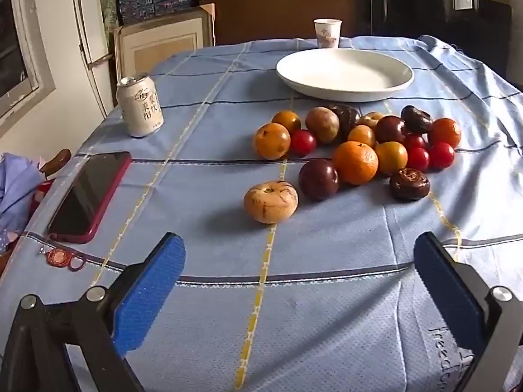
Give me the depth of the paper cup.
1. 64.8 centimeters
2. 130.6 centimeters
=> 1
Check which of the tan fruit near 269,202 and the white plate is farther from the camera.
1. the white plate
2. the tan fruit
=> 1
open gripper how much for the tan fruit near 269,202?
1. 4.7 centimeters
2. 8.4 centimeters
=> 1
how far away is the white drink can from the camera in this shot
1. 12.9 centimeters
2. 21.3 centimeters
3. 35.2 centimeters
4. 7.8 centimeters
=> 3
